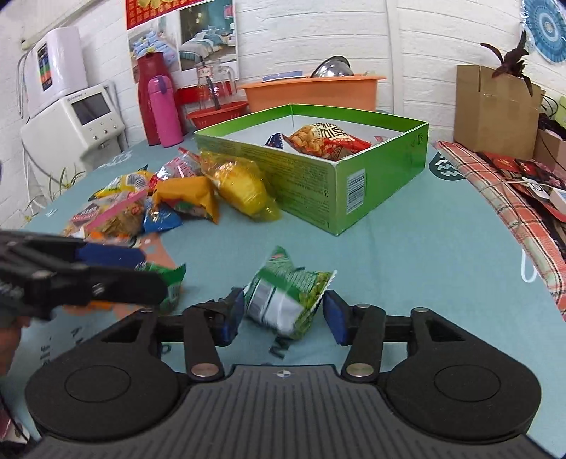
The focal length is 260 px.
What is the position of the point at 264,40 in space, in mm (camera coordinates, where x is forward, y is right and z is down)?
(619, -60, -546)

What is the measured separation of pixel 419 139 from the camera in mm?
280

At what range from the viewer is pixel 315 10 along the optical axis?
21.52 inches

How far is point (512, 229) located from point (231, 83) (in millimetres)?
755

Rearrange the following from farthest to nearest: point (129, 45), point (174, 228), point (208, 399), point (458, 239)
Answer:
point (129, 45) > point (174, 228) > point (458, 239) > point (208, 399)

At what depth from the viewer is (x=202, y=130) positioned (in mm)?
376

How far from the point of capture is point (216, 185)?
25.8 centimetres

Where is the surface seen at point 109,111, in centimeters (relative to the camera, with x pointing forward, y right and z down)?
(72.8, -63.6, -42.6)

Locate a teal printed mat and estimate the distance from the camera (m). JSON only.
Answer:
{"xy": [407, 248], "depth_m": 0.204}

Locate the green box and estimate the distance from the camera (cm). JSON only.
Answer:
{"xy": [382, 176], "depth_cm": 24.4}

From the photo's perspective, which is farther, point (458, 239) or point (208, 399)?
point (458, 239)

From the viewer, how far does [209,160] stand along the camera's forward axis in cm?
28.0

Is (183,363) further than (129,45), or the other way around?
(129,45)

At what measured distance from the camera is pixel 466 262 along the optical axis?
0.584 ft

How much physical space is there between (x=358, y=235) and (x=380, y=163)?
73 mm

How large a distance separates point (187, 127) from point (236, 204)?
626 mm

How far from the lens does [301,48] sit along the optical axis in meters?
0.623

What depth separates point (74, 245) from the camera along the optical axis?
0.513 ft

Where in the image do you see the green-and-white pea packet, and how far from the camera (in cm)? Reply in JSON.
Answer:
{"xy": [287, 300], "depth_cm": 12.7}

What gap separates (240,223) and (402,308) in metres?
0.176
